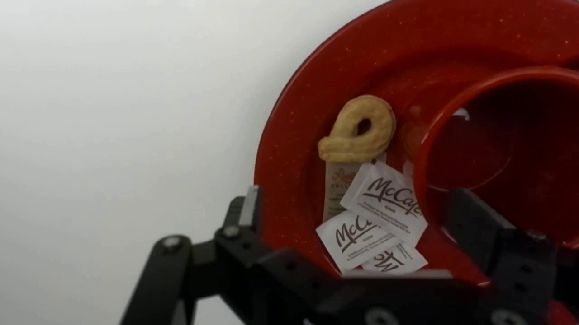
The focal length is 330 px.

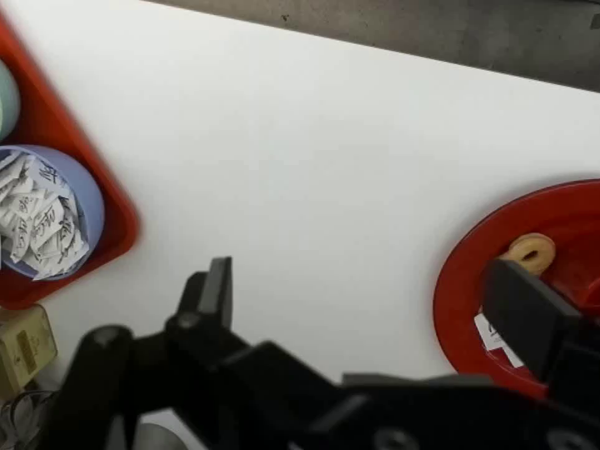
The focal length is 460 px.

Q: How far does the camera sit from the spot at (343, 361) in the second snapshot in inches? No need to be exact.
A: 22 inches
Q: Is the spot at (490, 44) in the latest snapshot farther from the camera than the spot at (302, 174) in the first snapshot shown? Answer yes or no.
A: yes
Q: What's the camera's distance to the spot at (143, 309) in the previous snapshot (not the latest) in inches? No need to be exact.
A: 3 inches
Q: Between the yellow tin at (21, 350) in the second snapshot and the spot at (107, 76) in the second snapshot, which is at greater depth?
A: the yellow tin at (21, 350) in the second snapshot
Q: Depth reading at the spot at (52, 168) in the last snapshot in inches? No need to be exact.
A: 19 inches
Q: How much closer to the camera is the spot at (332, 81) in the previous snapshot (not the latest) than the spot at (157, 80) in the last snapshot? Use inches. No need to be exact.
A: 10 inches
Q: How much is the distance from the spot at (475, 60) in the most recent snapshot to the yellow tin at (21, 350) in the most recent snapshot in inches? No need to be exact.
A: 46 inches
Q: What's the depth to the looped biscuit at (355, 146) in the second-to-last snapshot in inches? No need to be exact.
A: 9 inches
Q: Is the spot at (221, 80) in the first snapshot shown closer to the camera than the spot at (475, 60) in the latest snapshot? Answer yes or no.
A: yes
